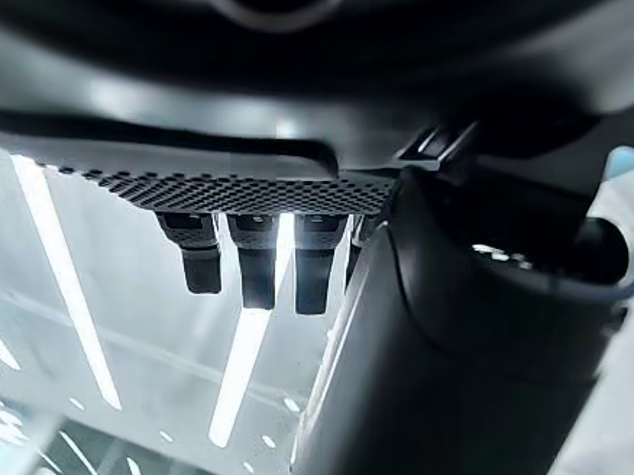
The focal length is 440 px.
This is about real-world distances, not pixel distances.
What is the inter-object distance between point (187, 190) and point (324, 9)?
0.045 meters

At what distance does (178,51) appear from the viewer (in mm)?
48

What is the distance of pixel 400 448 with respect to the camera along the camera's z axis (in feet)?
0.190

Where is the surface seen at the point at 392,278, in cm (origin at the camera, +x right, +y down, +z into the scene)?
(1.0, 0.5, 5.7)

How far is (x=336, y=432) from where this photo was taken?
0.064 metres

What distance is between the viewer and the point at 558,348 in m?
0.053

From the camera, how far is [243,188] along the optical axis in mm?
82

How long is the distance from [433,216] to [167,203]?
60 mm

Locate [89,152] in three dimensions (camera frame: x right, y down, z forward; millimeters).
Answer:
(-31, -12, 60)

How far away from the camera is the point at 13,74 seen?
0.050 metres

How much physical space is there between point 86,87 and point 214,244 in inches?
4.61

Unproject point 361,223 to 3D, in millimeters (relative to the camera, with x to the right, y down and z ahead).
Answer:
(12, -4, 126)

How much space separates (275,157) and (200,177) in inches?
0.70

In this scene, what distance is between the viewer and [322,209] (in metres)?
0.103

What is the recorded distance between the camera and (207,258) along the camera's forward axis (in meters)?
0.173

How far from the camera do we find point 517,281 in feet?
0.166

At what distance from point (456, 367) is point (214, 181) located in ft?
0.158

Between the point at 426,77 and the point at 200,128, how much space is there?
0.090 feet
